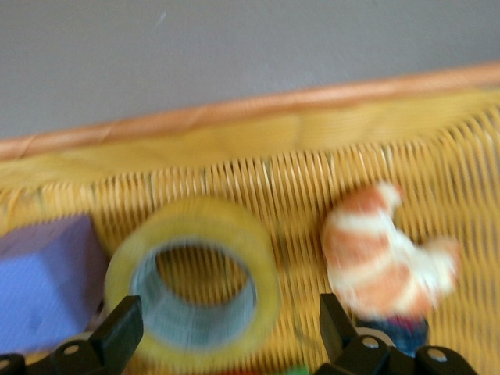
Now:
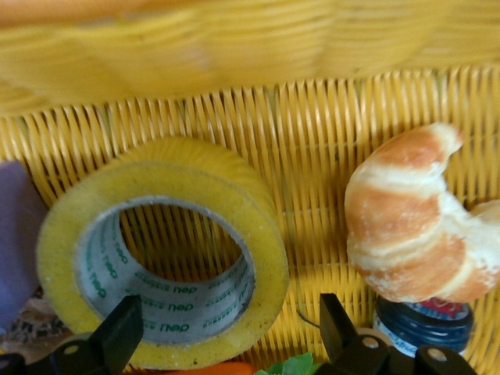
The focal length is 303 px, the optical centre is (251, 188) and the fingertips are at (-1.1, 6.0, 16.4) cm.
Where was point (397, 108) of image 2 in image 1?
[357, 170]
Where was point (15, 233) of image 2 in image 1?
[85, 268]
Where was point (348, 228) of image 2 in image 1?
[326, 259]
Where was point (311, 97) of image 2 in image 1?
[295, 164]
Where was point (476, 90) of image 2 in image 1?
[413, 157]
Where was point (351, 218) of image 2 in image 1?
[328, 252]
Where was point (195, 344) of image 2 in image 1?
[213, 351]
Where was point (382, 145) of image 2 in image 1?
[349, 196]
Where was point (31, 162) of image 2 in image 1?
[94, 215]
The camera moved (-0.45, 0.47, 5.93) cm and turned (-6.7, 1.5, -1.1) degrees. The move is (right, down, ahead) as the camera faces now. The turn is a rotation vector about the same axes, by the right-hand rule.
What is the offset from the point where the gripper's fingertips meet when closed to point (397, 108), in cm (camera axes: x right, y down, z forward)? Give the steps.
Same point in image 1: (357, 170)
Lens distortion: small
Corrected for the turn = (357, 170) rotated by (6.7, -1.5, 1.1) degrees = (350, 136)
Shift in x = 350 − 397 = -47 px
Pixels from centre = 350 − 251 = 99 px
Depth = (focal length × move right − pixels from centre × move ahead) ÷ shift = (303 × (-0.45) − 99 × 5.93) ÷ (-47) = (-136.35 − 587.07) ÷ (-47) = -723.42 ÷ (-47) = 15.4 cm
Right of the camera = (x − centre x) × depth ÷ focal length = (397 − 251) × 15.4 ÷ 303 = 7.4 cm
Down from the camera = (y − centre y) × depth ÷ focal length = (108 − 188) × 15.4 ÷ 303 = -4.1 cm
From the fingertips = (right, down, depth) − fingertips = (7.4, -4.1, 15.4) − (-1.1, 6.0, 16.4) = (8.5, -10.1, -1.0) cm
Would closing now pinch that exact spot? no
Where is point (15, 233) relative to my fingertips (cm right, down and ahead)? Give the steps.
Same point in image 1: (85, 268)
Lens distortion: small
Corrected for the turn = (85, 268) rotated by (6.7, -1.5, 1.1) degrees = (77, 229)
Shift in x = 77 − 15 = 62 px
Pixels from centre = 77 − 251 = -174 px
Depth = (focal length × move right − pixels from centre × move ahead) ÷ shift = (303 × (-0.45) − (-174) × 5.93) ÷ 62 = (-136.35 − (-1031.82)) ÷ 62 = 895.47 ÷ 62 = 14.4 cm
Right of the camera ≈ -11.4 cm
Down from the camera ≈ 2.1 cm
From the fingertips = (right, down, depth) − fingertips = (-11.4, 2.1, 14.4) − (-1.1, 6.0, 16.4) = (-10.3, -3.9, -2.0) cm
Would closing now pinch that exact spot? no
